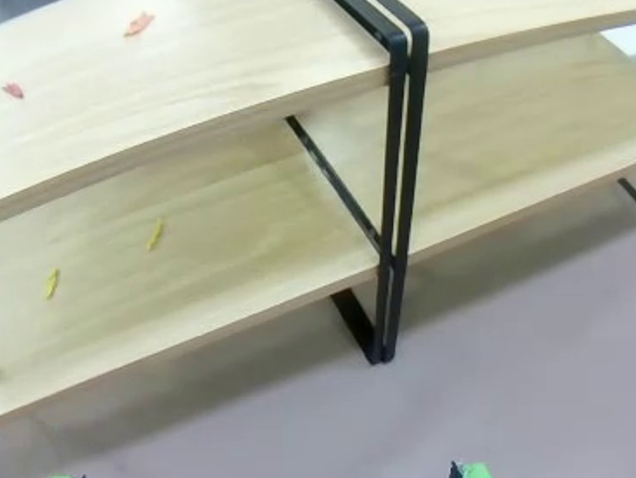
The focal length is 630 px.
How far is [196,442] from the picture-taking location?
553 mm

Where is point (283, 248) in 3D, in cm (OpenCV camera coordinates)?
(-2.7, 0.7, 49.2)

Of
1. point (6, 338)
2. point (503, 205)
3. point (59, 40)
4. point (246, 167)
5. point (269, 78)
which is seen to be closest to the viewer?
point (269, 78)

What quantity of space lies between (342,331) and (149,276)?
222mm

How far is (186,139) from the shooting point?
316mm

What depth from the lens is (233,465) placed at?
0.539 m

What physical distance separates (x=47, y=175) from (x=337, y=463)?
1.217ft

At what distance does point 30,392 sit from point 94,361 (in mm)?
54

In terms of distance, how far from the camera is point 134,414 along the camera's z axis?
57.1 cm

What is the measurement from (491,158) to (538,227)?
7.67 inches

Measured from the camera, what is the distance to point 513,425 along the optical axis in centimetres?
55.6

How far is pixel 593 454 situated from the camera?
534mm

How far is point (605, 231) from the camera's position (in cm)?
69.8

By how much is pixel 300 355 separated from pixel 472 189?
0.231 m

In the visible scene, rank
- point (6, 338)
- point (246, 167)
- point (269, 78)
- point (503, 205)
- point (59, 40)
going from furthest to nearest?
1. point (246, 167)
2. point (503, 205)
3. point (6, 338)
4. point (59, 40)
5. point (269, 78)

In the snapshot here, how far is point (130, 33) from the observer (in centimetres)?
37.7

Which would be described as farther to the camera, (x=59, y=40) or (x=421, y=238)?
(x=421, y=238)

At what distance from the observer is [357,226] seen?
505 mm

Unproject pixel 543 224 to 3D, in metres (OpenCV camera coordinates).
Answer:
(0.263, -0.022, 0.705)

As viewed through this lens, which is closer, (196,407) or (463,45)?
(463,45)

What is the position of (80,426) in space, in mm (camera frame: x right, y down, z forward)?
(-231, 181, 563)

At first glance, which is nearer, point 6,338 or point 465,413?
point 6,338

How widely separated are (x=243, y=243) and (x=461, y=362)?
9.98 inches
